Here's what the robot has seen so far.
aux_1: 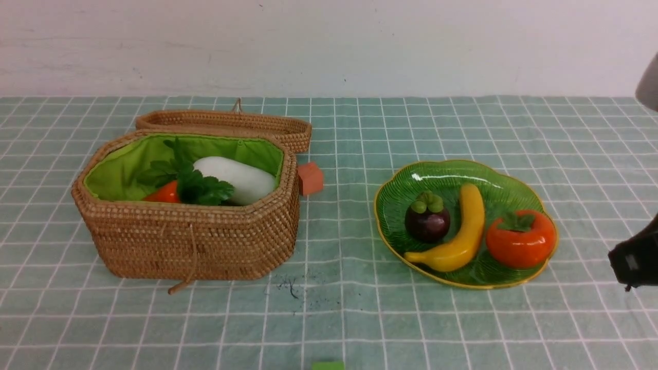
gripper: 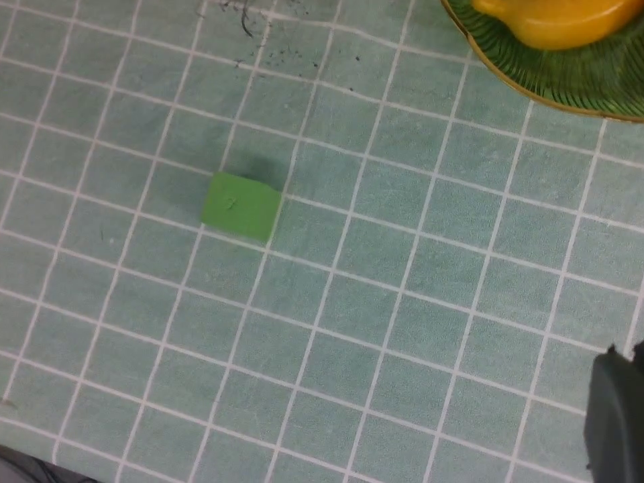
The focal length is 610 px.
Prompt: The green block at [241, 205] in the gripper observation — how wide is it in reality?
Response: Approx. 1.9 in

